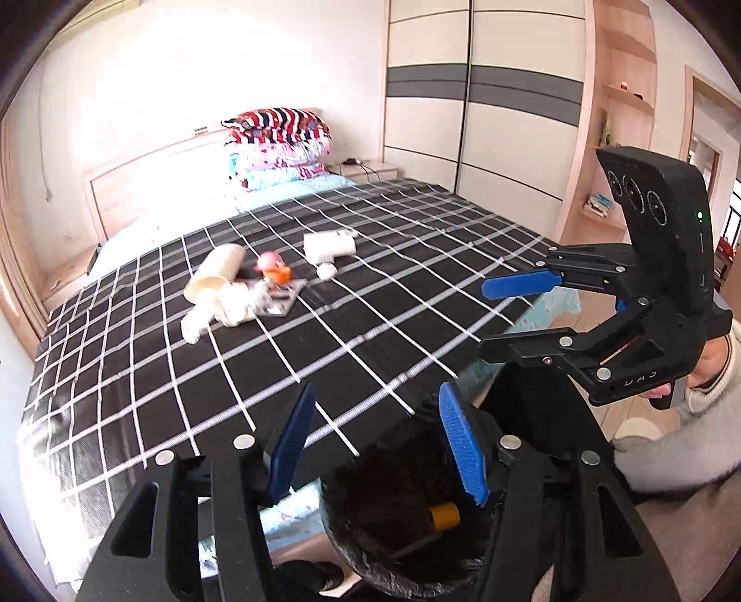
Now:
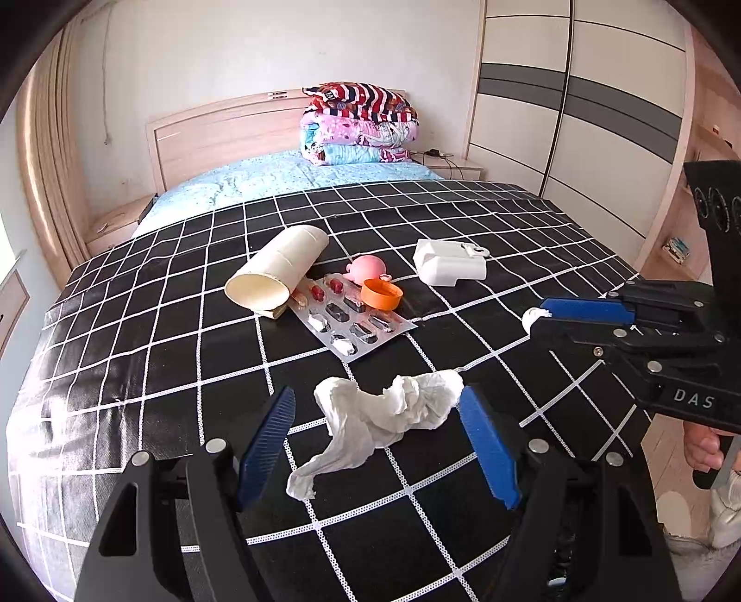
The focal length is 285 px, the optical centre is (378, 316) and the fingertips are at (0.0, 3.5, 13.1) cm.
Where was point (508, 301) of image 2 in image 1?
[376, 264]
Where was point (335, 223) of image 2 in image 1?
[251, 238]
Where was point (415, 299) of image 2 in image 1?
[303, 275]
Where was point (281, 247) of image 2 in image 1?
[213, 262]
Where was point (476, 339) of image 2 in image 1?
[343, 289]
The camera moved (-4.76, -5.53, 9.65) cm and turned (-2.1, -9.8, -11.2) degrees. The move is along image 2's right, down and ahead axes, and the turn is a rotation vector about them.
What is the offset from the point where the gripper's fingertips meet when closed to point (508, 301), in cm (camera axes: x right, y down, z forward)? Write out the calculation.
In image 1: (376, 264)
Lens distortion: too large to triangulate
Estimated depth ≈ 22.8 cm
Right of the camera ≈ 11.3 cm
Down from the camera ≈ -1.4 cm
From the fingertips = (right, down, depth) − fingertips = (11.3, -1.4, 22.8) − (0.0, 3.5, 13.1) = (11.3, -4.9, 9.7) cm
Would the fingertips close on that exact spot? no
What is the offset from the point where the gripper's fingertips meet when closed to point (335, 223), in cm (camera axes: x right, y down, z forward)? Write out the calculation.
In image 1: (251, 238)
Lens distortion: too large to triangulate
Estimated depth ≈ 32.1 cm
Right of the camera ≈ -5.1 cm
Down from the camera ≈ -11.0 cm
From the fingertips = (right, down, depth) − fingertips = (-5.1, -11.0, 32.1) − (0.0, 3.5, 13.1) = (-5.1, -14.5, 19.0) cm
Would the fingertips close on that exact spot? no
